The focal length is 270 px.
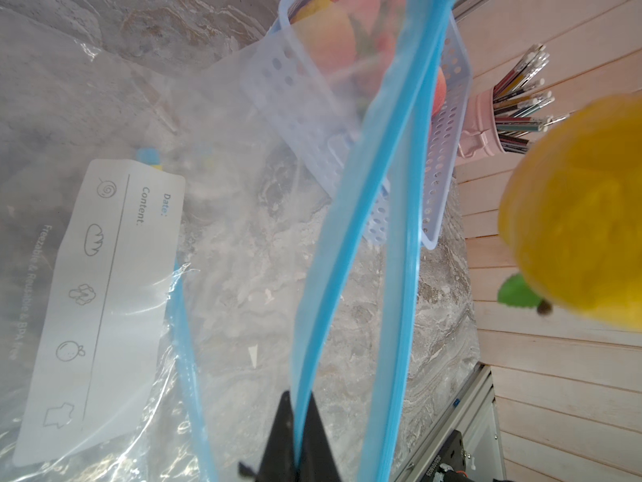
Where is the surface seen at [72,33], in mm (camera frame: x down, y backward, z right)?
(-124, -160, -159)

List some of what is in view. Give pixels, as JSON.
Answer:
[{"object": "peach", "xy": [603, 209]}]

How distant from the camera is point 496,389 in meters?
0.63

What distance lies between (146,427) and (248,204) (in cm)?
17.1

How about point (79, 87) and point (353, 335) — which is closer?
point (79, 87)

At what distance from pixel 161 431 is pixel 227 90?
0.842ft

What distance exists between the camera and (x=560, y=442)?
22.64 inches

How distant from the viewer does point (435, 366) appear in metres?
0.46

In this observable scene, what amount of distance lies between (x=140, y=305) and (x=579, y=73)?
2.262 feet

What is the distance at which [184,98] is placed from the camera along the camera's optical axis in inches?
8.16

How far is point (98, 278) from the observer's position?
158mm

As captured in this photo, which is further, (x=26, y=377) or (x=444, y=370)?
(x=444, y=370)

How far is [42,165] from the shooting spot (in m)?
0.14

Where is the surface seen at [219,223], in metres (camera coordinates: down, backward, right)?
(-0.013, -0.218, -0.086)

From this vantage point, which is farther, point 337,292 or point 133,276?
point 133,276

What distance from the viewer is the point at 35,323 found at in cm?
13.6

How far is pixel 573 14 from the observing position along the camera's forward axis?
47.8 cm

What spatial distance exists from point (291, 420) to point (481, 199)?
0.62 metres
